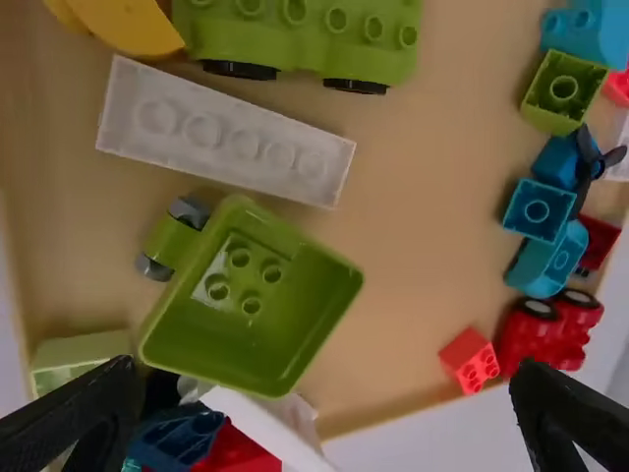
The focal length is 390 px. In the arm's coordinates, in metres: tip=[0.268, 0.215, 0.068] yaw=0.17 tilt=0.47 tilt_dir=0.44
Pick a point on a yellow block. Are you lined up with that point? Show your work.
Yellow block: pixel (134, 27)
Spot straight below the gripper: (245, 273)
Error right in the image ≈ -0.030 m
Error up in the image ≈ 0.085 m
Image right, in the arm's axes = (cos(yaw), sin(yaw)) = (cos(0.17), sin(0.17)) = (0.986, 0.169)
Image up, in the arm's axes = (-sin(yaw), cos(yaw)) = (-0.169, 0.986)
Move = error right × image right + error up × image up = -0.030 × (0.986, 0.169) + 0.085 × (-0.169, 0.986) = (-0.044, 0.079) m
Target = tip + move = (0.268, 0.215) + (-0.044, 0.079) = (0.224, 0.294) m
Length of the move = √((-0.044)² + 0.079²) = 0.090 m
Lined up (within 0.02 m)? 0.090 ≥ 0.02, so no
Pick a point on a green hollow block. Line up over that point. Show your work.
Green hollow block: pixel (564, 88)
Spot straight below the gripper: (245, 273)
Error right in the image ≈ 0.182 m
Error up in the image ≈ 0.072 m
Image right, in the arm's axes = (cos(yaw), sin(yaw)) = (cos(0.17), sin(0.17)) = (0.986, 0.169)
Image up, in the arm's axes = (-sin(yaw), cos(yaw)) = (-0.169, 0.986)
Move = error right × image right + error up × image up = 0.182 × (0.986, 0.169) + 0.072 × (-0.169, 0.986) = (0.167, 0.102) m
Target = tip + move = (0.268, 0.215) + (0.167, 0.102) = (0.435, 0.317) m
Length of the move = √(0.167² + 0.102²) = 0.196 m
Lined up before moving (within 0.02 m)? 0.196 ≥ 0.02, so no
